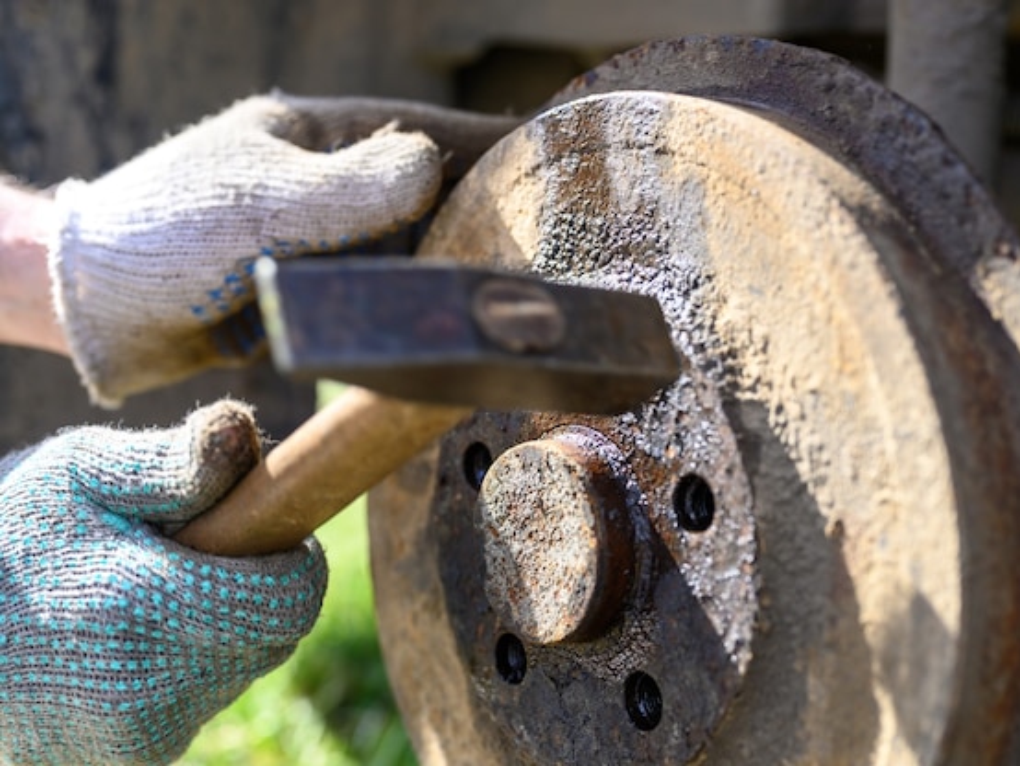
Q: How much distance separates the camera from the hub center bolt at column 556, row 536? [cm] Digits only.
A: 63.1
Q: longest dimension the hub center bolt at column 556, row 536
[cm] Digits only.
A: 6.5
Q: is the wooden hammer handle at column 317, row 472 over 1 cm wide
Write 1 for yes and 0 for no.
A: 1
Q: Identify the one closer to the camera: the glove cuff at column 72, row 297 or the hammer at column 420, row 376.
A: hammer
